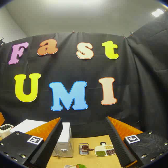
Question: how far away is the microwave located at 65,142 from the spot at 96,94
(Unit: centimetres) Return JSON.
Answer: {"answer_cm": 56.3}

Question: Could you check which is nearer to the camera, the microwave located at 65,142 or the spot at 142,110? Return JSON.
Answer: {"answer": "microwave located at 65,142"}

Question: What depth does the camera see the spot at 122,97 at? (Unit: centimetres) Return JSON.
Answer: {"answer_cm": 82.8}

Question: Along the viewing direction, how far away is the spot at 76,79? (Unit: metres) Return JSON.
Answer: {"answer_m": 0.788}

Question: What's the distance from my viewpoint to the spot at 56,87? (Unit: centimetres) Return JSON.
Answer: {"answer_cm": 74.9}

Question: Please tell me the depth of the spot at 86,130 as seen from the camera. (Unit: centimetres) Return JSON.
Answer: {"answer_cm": 72.6}

